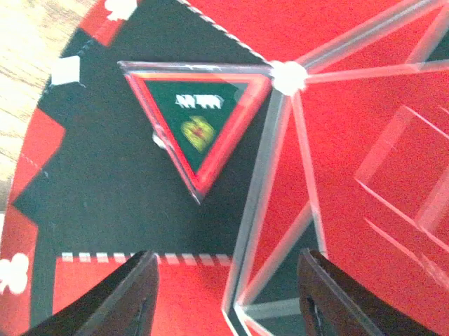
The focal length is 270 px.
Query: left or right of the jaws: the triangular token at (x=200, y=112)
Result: Left
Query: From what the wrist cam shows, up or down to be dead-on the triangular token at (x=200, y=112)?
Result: Up
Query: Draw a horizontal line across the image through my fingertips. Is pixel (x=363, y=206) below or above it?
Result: Above
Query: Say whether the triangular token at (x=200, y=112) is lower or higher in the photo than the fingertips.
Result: Higher
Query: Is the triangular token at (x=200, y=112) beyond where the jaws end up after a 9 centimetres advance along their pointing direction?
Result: No
